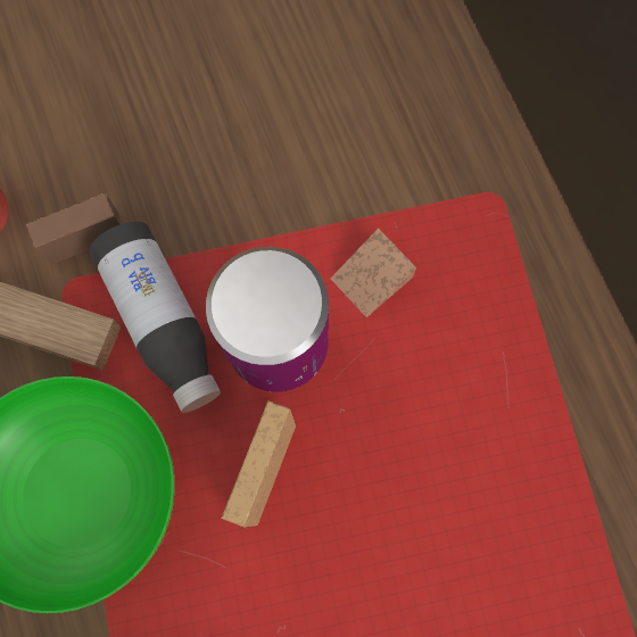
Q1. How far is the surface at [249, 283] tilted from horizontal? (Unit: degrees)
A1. 0 deg

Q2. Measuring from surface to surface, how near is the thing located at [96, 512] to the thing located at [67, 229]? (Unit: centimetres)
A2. 10 cm

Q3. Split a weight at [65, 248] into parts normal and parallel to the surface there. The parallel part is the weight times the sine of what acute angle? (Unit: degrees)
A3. 90 deg

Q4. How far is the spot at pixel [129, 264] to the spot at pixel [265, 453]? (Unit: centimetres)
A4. 17 cm

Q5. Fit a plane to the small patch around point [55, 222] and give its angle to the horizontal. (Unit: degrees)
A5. 0 deg

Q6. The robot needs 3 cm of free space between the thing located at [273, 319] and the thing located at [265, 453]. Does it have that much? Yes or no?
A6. No

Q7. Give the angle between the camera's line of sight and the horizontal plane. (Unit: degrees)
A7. 75 deg

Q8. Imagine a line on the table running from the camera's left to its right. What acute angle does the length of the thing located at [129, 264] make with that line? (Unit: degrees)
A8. 62 deg

